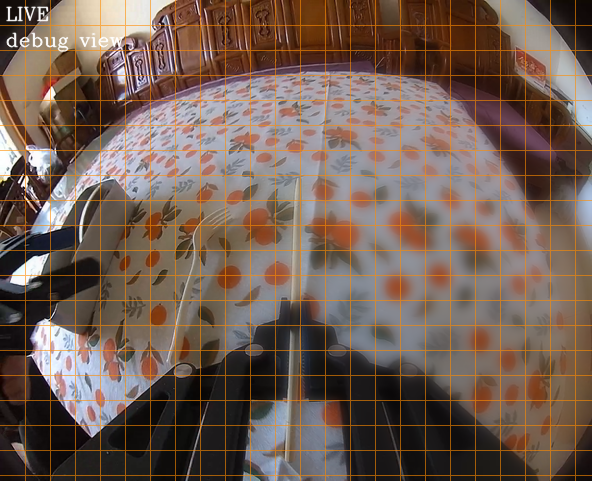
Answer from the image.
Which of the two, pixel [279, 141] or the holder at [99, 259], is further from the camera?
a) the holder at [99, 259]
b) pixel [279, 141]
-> b
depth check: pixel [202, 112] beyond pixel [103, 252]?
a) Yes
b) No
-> a
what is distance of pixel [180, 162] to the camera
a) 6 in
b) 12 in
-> b
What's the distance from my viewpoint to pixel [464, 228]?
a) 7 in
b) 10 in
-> a
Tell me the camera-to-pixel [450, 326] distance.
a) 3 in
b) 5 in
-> b
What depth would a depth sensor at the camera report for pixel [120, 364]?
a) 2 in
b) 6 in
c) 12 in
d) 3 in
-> b
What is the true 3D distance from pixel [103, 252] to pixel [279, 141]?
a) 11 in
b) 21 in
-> a
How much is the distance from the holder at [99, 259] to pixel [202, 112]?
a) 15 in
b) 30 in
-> a
